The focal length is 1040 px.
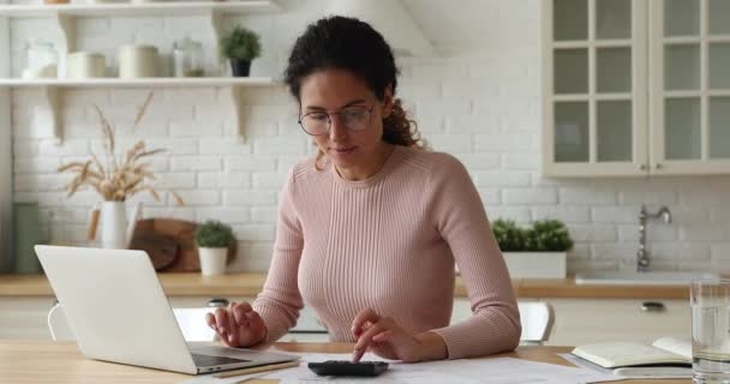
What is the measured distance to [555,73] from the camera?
4156 mm

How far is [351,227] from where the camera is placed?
93.3 inches

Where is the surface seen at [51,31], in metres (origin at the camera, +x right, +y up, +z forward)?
(-1.43, 0.73, 4.70)

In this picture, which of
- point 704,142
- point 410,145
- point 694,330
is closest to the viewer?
point 694,330

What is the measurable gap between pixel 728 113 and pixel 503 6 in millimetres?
1033

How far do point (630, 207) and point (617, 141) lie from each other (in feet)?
1.34

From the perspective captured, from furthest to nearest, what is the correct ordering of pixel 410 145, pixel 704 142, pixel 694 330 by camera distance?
1. pixel 704 142
2. pixel 410 145
3. pixel 694 330

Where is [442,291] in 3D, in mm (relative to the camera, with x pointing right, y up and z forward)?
(174, -223, 2326)

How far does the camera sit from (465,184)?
7.45 ft

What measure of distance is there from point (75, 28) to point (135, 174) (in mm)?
719

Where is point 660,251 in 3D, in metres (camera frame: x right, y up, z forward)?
(1.26, -0.25, 4.39)

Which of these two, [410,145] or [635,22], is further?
[635,22]

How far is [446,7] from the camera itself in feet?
14.7

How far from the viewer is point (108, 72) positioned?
4613mm

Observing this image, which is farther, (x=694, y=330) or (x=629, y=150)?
(x=629, y=150)

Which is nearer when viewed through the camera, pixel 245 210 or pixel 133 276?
pixel 133 276

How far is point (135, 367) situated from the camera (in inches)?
76.8

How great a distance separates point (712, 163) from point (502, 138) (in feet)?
2.86

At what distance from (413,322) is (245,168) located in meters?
2.42

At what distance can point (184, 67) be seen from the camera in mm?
4453

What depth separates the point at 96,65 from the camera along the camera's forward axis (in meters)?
4.46

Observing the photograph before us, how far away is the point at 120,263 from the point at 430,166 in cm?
77

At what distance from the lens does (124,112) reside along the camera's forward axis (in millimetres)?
4648
